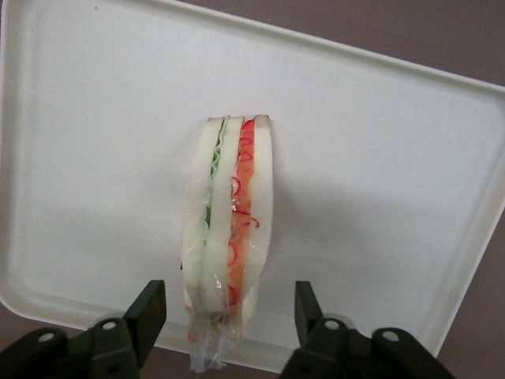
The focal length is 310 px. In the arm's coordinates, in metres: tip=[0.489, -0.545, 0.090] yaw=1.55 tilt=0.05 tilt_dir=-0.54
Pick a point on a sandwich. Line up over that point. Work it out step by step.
Sandwich: pixel (243, 189)
Spot straight below the gripper: (232, 288)
Error right in the image ≈ 0.006 m
Error up in the image ≈ 0.050 m
Image right, in the arm's axes = (cos(yaw), sin(yaw)) = (cos(1.55), sin(1.55)) = (0.021, 1.000)
Image up, in the arm's axes = (-sin(yaw), cos(yaw)) = (-1.000, 0.021)
Move = error right × image right + error up × image up = 0.006 × (0.021, 1.000) + 0.050 × (-1.000, 0.021) = (-0.050, 0.007) m
Target = tip + move = (0.489, -0.545) + (-0.050, 0.007) = (0.439, -0.538) m
Length of the move = √((-0.050)² + 0.007²) = 0.050 m
Lined up before the move (within 0.02 m)? 0.050 ≥ 0.02, so no
